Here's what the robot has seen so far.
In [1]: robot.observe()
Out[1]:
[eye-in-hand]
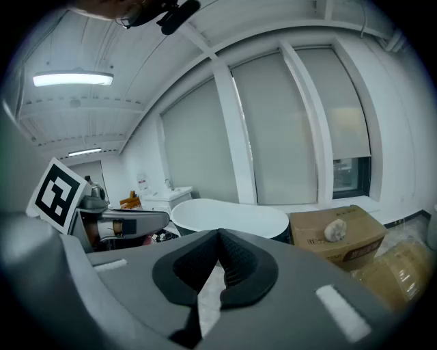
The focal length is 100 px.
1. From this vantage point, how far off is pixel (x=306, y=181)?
112 centimetres
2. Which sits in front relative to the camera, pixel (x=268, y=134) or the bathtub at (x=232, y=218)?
pixel (x=268, y=134)
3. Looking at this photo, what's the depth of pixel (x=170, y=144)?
217 centimetres
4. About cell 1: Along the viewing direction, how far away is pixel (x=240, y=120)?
121 centimetres
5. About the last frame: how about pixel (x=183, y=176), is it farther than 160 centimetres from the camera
yes
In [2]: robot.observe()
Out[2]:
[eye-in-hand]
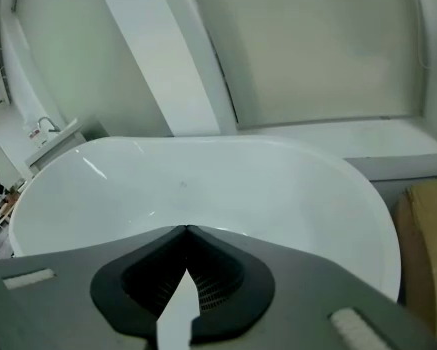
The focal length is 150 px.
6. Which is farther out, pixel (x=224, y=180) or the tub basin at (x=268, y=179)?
pixel (x=224, y=180)
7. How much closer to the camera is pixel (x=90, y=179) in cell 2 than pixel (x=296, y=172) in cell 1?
41 centimetres
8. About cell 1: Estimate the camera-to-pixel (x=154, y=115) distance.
206 centimetres
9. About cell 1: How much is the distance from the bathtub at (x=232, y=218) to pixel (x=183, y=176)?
133 centimetres
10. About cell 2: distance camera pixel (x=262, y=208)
57 centimetres
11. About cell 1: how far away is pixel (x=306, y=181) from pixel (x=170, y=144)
262 centimetres
